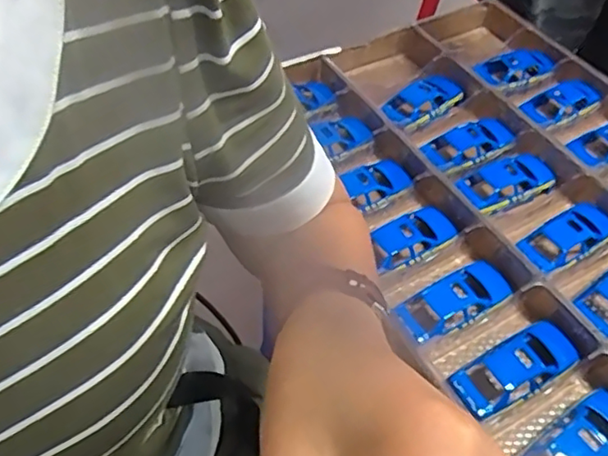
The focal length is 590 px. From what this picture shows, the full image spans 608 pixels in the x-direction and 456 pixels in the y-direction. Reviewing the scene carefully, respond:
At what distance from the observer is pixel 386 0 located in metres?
2.16

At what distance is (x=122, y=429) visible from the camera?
280 mm

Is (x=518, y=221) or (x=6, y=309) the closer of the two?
(x=6, y=309)

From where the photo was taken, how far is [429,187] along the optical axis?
651 mm

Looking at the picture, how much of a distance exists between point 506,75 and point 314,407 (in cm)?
74.4

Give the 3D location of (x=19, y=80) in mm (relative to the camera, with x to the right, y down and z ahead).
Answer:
(-98, -51, 205)

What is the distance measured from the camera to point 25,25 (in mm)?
205

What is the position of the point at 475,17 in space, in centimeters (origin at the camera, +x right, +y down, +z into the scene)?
(26.1, -32.0, 90.6)

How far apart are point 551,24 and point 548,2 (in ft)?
0.15

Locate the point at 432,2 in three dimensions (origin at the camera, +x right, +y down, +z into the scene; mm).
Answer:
(300, -526, 1385)

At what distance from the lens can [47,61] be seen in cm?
21.2

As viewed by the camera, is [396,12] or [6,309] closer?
[6,309]

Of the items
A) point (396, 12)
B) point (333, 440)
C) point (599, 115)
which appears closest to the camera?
point (333, 440)

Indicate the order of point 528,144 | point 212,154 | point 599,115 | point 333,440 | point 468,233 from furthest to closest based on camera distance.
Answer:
point 599,115, point 528,144, point 468,233, point 212,154, point 333,440

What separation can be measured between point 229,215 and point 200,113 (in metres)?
0.07

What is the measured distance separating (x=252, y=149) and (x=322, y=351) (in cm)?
15.6

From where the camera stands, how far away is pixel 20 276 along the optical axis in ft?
0.73

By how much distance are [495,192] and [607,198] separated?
0.377ft

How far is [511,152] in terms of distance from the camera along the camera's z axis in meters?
0.72

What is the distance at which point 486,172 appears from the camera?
658 mm

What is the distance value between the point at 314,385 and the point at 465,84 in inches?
26.47

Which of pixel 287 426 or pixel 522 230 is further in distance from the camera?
pixel 522 230

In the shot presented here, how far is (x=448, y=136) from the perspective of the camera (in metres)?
0.70
